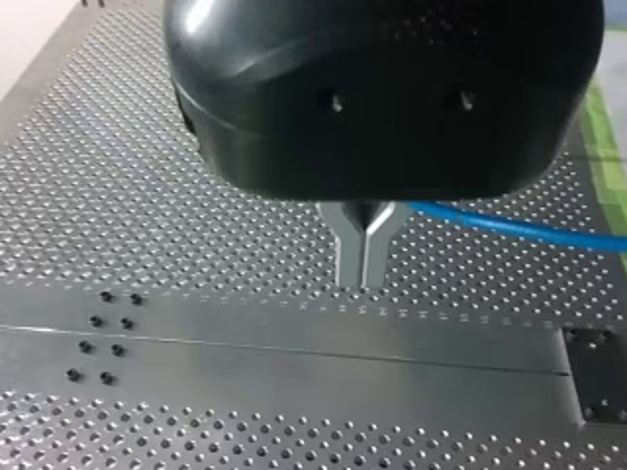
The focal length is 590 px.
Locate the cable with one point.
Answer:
[557, 234]

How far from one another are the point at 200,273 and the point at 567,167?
0.470 meters

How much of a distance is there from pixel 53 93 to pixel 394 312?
59.1cm

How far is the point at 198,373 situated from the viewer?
0.536 m

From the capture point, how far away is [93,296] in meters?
0.597

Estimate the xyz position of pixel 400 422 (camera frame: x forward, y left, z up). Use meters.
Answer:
(0.505, -0.075, -0.160)

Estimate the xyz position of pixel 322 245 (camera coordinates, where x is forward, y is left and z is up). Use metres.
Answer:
(0.651, -0.010, -0.012)

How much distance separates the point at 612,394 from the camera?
1.707 feet

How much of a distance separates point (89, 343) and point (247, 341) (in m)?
0.148

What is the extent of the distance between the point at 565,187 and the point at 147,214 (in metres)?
0.496

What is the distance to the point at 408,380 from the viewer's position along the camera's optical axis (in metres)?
0.533

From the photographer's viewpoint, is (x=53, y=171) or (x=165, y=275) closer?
(x=165, y=275)

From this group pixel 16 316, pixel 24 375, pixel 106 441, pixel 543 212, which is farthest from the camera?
pixel 543 212

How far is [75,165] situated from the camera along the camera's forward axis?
0.743 m

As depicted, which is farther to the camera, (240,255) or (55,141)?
(55,141)

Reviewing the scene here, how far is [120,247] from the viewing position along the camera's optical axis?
0.646 m

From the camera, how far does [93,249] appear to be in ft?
2.111

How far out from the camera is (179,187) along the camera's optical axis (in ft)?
2.351
